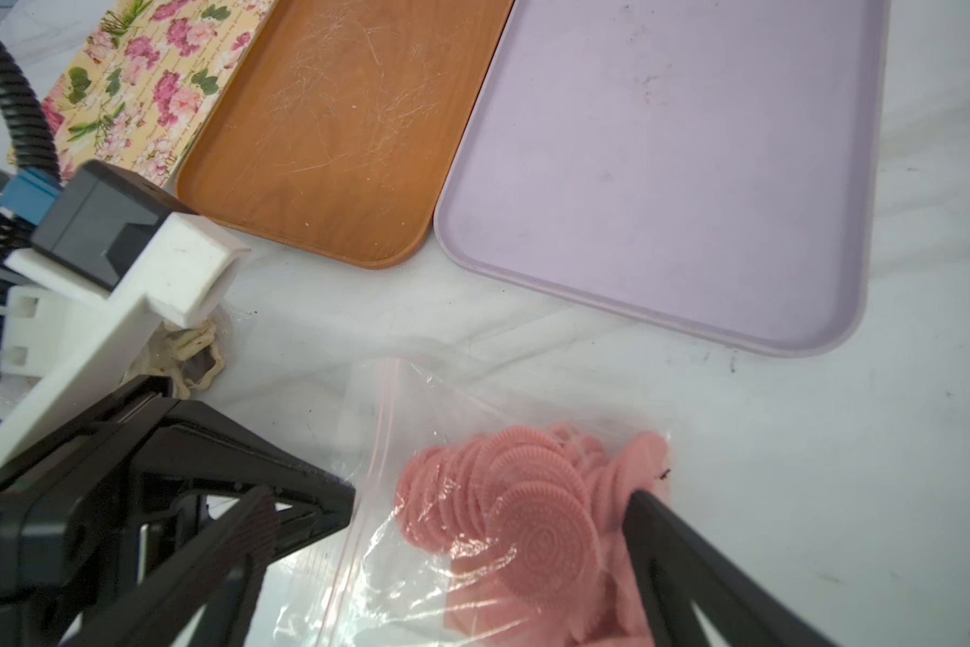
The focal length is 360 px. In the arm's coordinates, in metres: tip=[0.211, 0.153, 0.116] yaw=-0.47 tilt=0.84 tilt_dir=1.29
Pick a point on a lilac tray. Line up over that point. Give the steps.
Lilac tray: at (661, 180)
Going straight down, the gripper lands at: (493, 486)
Error right in the picture ≈ 0.109 m
Error up in the picture ≈ 0.159 m
Picture right, in the arm's axes = (cos(yaw), sin(yaw)) = (cos(-0.47), sin(-0.47)) = (0.892, -0.453)
Picture up, in the arm's axes = (-sin(yaw), cos(yaw)) = (0.453, 0.892)
Move = error right × picture right + error up × picture up = 0.109 × (0.892, -0.453) + 0.159 × (0.453, 0.892) = (0.169, 0.092) m
Goal = tip + move = (0.211, 0.153) + (0.169, 0.092) = (0.380, 0.245) m
Distance to move = √(0.169² + 0.092²) = 0.192 m
Already lined up (within 0.02 m)? 0.192 ≥ 0.02, so no
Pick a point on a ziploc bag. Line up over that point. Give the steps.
Ziploc bag: at (459, 531)
Going straight down, the gripper lands at: (493, 486)
Error right in the picture ≈ -0.009 m
Error up in the picture ≈ -0.013 m
Picture right, in the arm's axes = (cos(yaw), sin(yaw)) = (cos(-0.47), sin(-0.47)) = (0.892, -0.453)
Picture up, in the arm's axes = (-sin(yaw), cos(yaw)) = (0.453, 0.892)
Move = error right × picture right + error up × picture up = -0.009 × (0.892, -0.453) + (-0.013) × (0.453, 0.892) = (-0.014, -0.008) m
Goal = tip + move = (0.211, 0.153) + (-0.014, -0.008) = (0.197, 0.145) m
Distance to move = √((-0.014)² + (-0.008)²) = 0.016 m
Already lined up (within 0.02 m)? 0.016 < 0.02, so yes
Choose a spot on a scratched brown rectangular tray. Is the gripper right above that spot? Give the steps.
Scratched brown rectangular tray: at (316, 165)
Going straight down, the gripper lands at: (493, 486)
Error right in the picture ≈ -0.127 m
Error up in the picture ≈ 0.209 m
Picture right, in the arm's axes = (cos(yaw), sin(yaw)) = (cos(-0.47), sin(-0.47)) = (0.892, -0.453)
Picture up, in the arm's axes = (-sin(yaw), cos(yaw)) = (0.453, 0.892)
Move = error right × picture right + error up × picture up = -0.127 × (0.892, -0.453) + 0.209 × (0.453, 0.892) = (-0.019, 0.244) m
Goal = tip + move = (0.211, 0.153) + (-0.019, 0.244) = (0.192, 0.397) m
Distance to move = √((-0.019)² + 0.244²) = 0.245 m
Lined up (within 0.02 m)? 0.245 ≥ 0.02, so no
